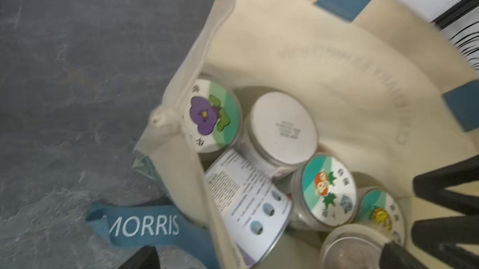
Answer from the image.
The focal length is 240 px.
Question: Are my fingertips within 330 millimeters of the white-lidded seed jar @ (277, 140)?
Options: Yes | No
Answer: Yes

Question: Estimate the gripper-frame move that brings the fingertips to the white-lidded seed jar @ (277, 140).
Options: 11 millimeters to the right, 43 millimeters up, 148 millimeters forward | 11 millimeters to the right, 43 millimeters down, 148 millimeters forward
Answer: 11 millimeters to the right, 43 millimeters down, 148 millimeters forward

